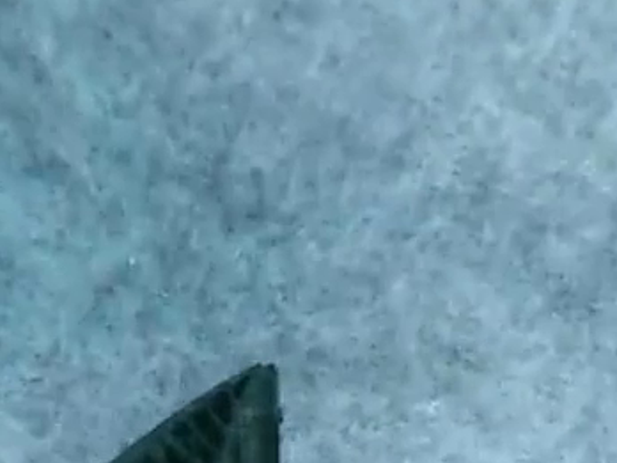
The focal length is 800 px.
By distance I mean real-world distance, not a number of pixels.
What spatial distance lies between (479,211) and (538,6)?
0.111 feet

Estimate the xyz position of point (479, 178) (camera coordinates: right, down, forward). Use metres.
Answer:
(0.028, -0.009, 0.128)

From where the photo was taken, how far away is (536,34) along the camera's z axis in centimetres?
12.6

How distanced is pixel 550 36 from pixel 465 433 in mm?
66

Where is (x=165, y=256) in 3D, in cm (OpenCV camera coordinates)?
(-2.3, 0.4, 12.8)

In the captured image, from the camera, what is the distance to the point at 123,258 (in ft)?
0.420

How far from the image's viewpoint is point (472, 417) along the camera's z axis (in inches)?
5.14

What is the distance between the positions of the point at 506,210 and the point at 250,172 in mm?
42

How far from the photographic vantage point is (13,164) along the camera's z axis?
0.417 ft

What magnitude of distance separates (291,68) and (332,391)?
5.2 cm

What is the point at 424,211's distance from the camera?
128 millimetres

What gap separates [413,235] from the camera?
128 millimetres

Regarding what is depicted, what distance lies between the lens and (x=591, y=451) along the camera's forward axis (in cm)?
13.1

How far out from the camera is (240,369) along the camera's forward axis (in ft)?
0.424

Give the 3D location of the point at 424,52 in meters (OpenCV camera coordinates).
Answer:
(0.018, -0.028, 0.126)

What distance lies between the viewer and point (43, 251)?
0.128m

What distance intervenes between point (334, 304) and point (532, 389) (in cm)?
3.6

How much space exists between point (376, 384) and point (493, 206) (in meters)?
0.035
